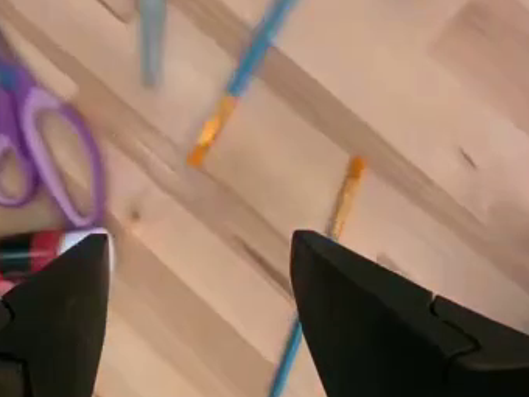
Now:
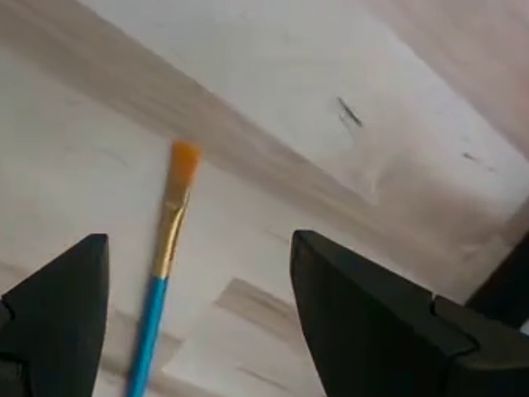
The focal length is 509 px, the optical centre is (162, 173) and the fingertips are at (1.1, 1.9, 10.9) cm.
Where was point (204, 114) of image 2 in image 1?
[371, 142]
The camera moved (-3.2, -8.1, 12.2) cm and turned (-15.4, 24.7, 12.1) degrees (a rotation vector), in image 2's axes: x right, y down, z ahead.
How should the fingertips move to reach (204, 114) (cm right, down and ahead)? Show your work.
Match in image 1: (371, 142)
Lens distortion: small
With the camera's turn undone = (371, 142) rotated by (15.4, -24.7, -12.1) degrees = (121, -15)
Shift in y = -15 - 114 = -129 px
Pixels from centre = -15 - 173 = -188 px
Depth = (focal length * move down - pixels from centre * move ahead) / shift = (509 * (-8.1) - (-188) * 12.2) / (-129) = (-4122.9 - (-2293.6)) / (-129) = -1829.3 / (-129) = 14.2 cm
Right of the camera = (x - centre x) * depth / focal length = (204 - 162) * 14.2 / 509 = 1.2 cm
Down from the camera = (y - centre y) * depth / focal length = (114 - 173) * 14.2 / 509 = -1.6 cm
Offset = (right, down, depth) - fingertips = (1.2, -1.6, 14.2) - (1.1, 1.9, 10.9) = (0.1, -3.5, 3.3) cm
Is that point where the fingertips would close? no
